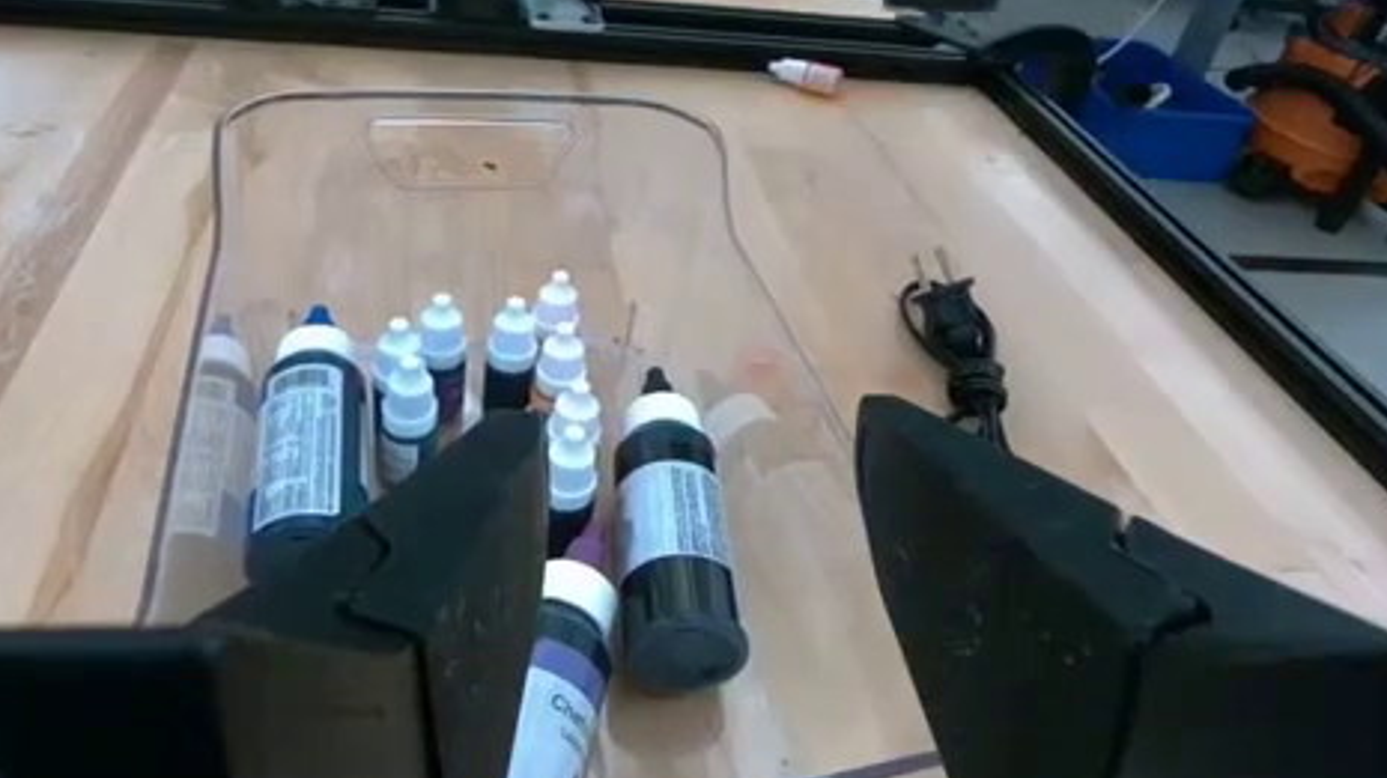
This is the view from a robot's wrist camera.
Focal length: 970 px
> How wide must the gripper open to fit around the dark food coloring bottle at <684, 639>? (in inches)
Best guess: 1.2 inches.
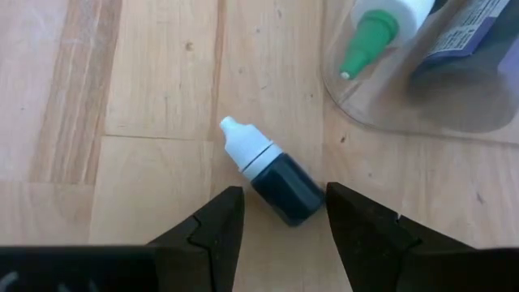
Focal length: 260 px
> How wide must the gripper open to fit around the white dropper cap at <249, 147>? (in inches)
Best guess: 0.6 inches.
